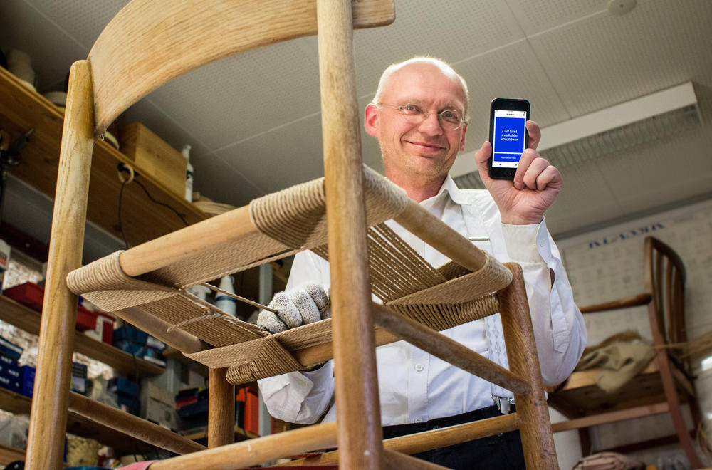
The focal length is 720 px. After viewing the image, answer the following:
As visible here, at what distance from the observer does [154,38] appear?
832 mm

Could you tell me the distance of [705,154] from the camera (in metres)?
3.75

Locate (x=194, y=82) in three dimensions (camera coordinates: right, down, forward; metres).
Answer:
(-0.67, -0.63, 2.99)

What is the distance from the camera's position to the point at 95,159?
267 cm

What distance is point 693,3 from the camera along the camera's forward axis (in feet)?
9.32

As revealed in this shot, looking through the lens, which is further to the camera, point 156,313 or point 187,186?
point 187,186

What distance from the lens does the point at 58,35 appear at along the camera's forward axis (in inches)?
107

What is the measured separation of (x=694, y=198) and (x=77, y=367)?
341cm

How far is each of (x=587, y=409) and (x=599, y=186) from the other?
1.21 metres

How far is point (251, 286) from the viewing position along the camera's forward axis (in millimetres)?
3617

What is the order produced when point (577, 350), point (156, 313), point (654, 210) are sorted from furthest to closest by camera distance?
point (654, 210) > point (577, 350) > point (156, 313)

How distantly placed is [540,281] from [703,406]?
9.93 ft

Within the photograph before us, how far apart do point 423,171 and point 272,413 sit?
590 millimetres

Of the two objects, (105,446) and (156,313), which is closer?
(156,313)

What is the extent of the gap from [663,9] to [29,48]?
97.8 inches

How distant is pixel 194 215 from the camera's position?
3041mm

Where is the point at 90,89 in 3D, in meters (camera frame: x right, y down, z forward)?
(-0.35, -0.19, 0.93)

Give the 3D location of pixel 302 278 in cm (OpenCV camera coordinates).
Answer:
(-10, 8, 135)

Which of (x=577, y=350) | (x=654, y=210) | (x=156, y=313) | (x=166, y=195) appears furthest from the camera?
(x=654, y=210)

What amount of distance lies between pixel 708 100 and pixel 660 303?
1.03m

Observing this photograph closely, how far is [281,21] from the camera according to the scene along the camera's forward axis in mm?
738

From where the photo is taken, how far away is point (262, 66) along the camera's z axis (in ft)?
9.64

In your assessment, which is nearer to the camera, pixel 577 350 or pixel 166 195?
pixel 577 350
